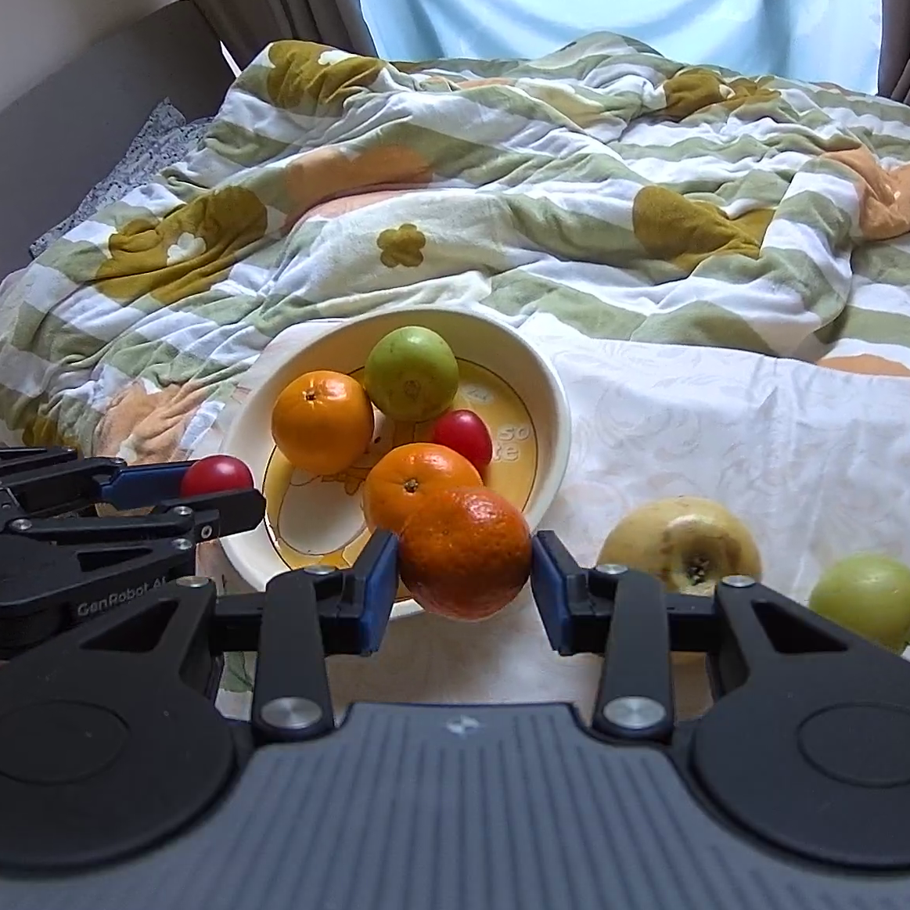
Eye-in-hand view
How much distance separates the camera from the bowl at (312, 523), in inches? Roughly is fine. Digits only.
12
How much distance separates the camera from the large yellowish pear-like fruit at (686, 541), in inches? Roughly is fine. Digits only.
8
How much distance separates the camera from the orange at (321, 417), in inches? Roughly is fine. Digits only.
12
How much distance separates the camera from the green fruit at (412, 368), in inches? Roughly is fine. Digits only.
12
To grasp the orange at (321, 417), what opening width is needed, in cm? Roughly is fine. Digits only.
6
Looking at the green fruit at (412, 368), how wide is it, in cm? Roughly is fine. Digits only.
5
